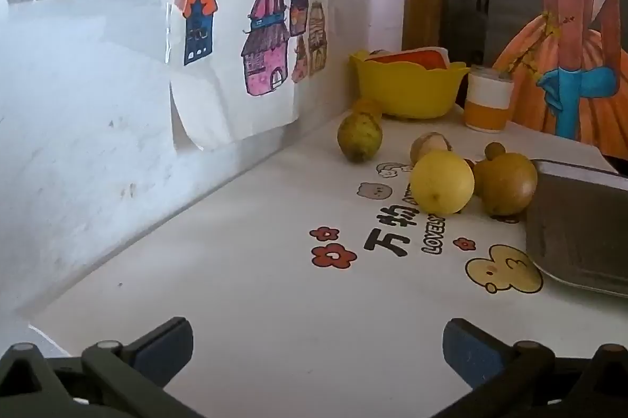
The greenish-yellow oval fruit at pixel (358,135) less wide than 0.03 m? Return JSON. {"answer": false}
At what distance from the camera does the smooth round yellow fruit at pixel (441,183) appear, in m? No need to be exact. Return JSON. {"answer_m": 0.31}
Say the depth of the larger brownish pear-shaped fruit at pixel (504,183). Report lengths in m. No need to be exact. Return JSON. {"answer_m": 0.32}
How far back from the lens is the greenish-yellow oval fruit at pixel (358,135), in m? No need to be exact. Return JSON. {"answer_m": 0.42}
